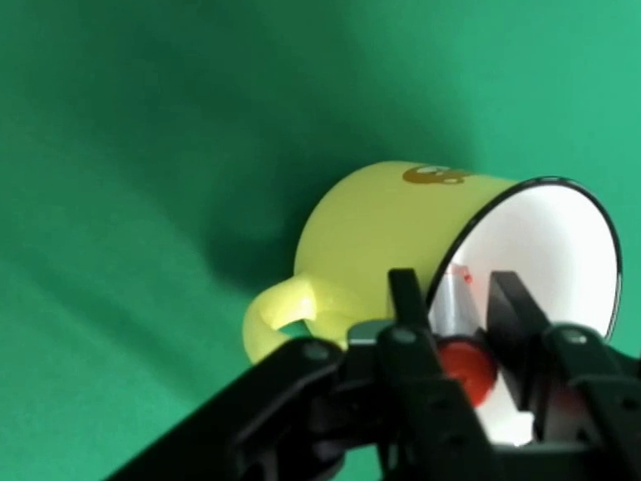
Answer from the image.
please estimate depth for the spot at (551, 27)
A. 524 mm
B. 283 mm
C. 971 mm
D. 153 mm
B
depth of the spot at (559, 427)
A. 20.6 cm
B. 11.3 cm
B
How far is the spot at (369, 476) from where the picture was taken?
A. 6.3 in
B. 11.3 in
B
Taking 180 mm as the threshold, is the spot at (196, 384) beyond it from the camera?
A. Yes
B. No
A
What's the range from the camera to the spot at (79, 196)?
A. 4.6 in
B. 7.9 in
B
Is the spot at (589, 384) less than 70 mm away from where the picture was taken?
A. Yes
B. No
B
